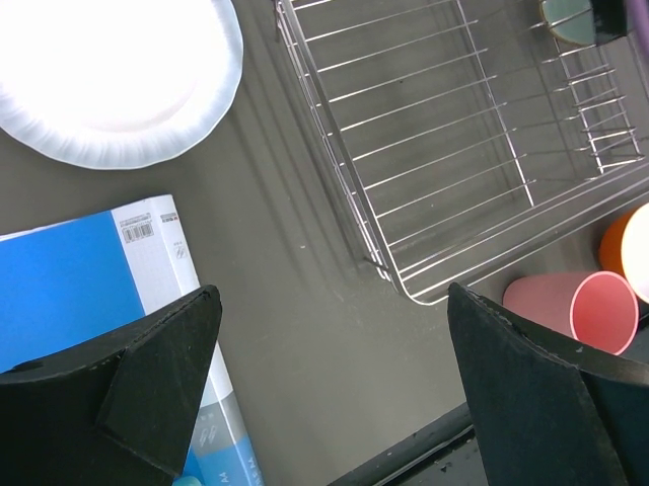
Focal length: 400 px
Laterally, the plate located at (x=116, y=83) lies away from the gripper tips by 18.5 cm to the left.
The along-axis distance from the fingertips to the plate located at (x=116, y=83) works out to 23.6 cm.
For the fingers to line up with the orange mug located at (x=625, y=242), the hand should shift 32.1 cm to the right.
